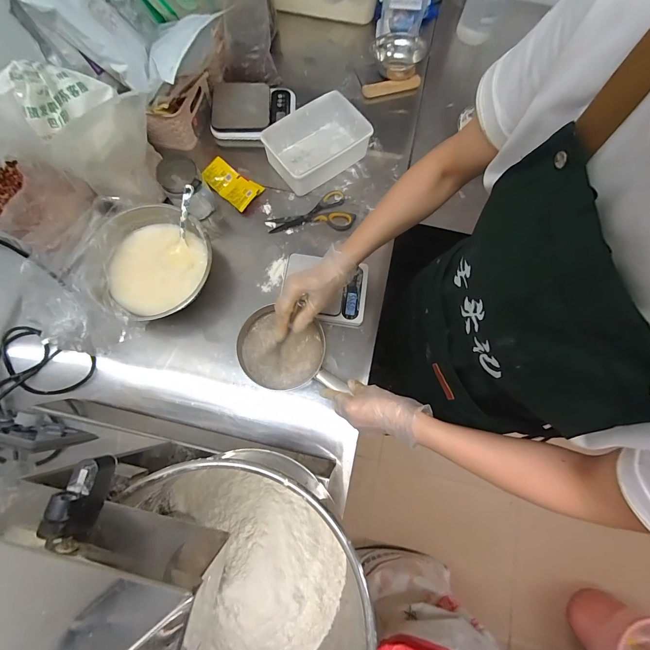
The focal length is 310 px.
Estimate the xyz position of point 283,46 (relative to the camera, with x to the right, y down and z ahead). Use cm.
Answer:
(-11.5, -78.2, 87.5)

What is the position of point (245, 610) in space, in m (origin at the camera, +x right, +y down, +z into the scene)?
(-0.088, 0.314, 0.342)

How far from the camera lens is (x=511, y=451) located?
382 millimetres

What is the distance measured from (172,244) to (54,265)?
0.20m

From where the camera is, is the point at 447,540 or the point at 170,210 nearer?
the point at 170,210

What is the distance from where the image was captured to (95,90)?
0.56 metres

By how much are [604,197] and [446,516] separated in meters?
1.42

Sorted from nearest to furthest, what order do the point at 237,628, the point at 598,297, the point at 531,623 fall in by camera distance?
the point at 598,297
the point at 237,628
the point at 531,623

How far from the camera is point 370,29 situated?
85.5cm

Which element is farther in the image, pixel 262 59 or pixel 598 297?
pixel 262 59

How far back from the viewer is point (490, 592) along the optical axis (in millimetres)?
1225

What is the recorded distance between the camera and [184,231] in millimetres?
638

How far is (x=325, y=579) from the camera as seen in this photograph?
0.40 meters

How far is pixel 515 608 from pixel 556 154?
5.542 ft

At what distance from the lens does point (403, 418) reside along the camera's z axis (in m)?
0.43

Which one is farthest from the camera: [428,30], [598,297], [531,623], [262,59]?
[531,623]

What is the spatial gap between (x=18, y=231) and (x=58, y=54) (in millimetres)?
370

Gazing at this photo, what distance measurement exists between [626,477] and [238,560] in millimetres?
401

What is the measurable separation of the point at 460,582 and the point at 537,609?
38.3 cm

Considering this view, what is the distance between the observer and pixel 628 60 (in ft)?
0.67

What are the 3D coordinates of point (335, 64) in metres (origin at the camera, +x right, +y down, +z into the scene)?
(0.030, -0.715, 0.854)

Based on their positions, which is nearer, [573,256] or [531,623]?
[573,256]

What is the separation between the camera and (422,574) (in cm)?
97.8
